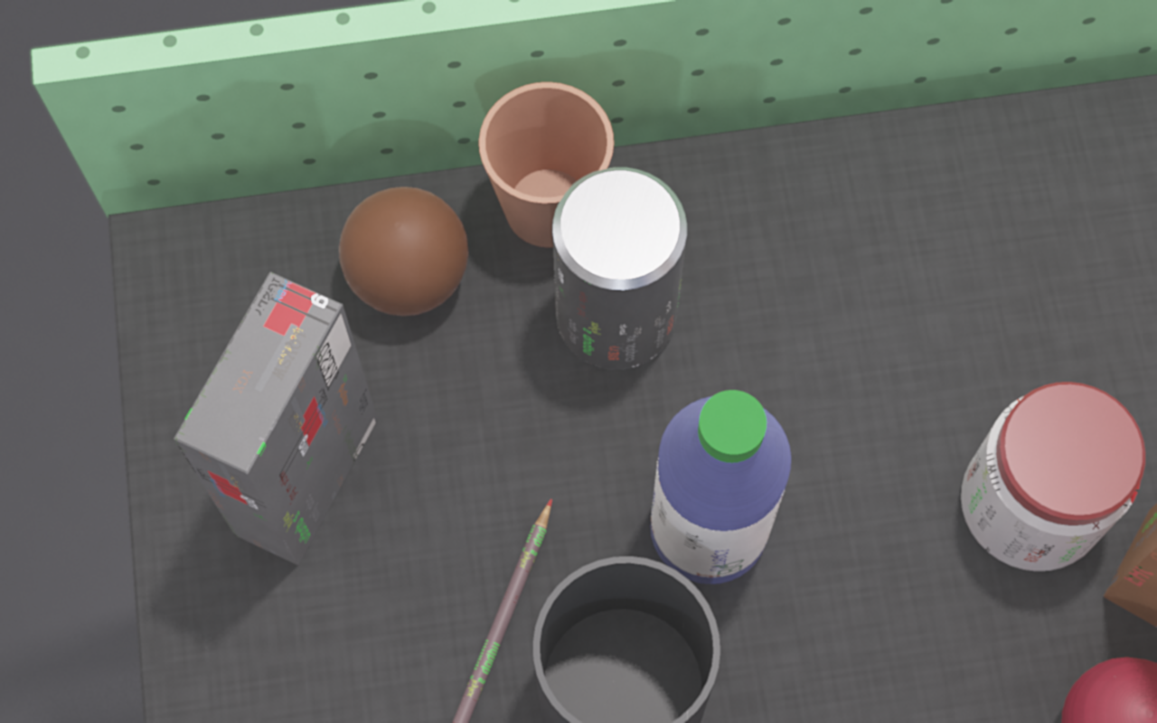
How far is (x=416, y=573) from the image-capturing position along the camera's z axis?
102.1 cm

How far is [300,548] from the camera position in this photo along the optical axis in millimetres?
1011

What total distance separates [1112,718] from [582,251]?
1.114 feet

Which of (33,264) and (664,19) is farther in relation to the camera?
(33,264)

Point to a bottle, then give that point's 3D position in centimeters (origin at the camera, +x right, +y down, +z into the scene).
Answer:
[718,486], at (6.4, 5.7, 89.0)

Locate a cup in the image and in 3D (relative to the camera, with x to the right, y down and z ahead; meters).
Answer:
[542,152], at (-0.020, -0.116, 1.082)

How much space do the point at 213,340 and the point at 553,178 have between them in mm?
209

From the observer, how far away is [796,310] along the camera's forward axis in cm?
107.2

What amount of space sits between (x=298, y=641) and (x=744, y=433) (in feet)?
0.937

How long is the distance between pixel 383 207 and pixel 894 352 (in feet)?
0.946

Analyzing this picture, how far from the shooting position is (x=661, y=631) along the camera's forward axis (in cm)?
100.6

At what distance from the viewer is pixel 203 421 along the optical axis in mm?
876

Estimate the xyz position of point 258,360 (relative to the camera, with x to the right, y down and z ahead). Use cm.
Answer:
(-14.6, -0.1, 88.6)

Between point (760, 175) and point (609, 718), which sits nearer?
point (609, 718)

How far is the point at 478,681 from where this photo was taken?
3.261ft

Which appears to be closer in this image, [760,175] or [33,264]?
[760,175]

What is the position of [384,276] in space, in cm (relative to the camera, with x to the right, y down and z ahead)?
(-10.1, -4.4, 101.7)

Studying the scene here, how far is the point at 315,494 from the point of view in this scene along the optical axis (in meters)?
0.995

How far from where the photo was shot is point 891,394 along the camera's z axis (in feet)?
3.462
